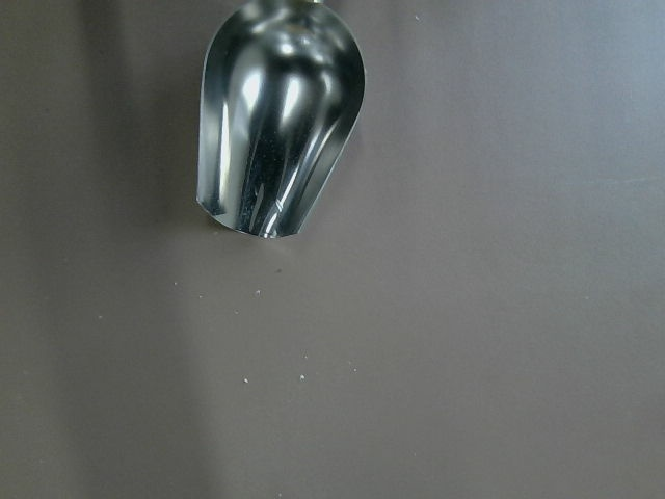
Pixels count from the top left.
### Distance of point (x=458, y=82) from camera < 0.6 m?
Yes

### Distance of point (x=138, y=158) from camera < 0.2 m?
No

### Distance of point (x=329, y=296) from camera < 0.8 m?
Yes

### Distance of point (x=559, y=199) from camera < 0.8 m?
Yes

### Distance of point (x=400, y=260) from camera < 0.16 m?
No

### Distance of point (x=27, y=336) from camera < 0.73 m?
Yes

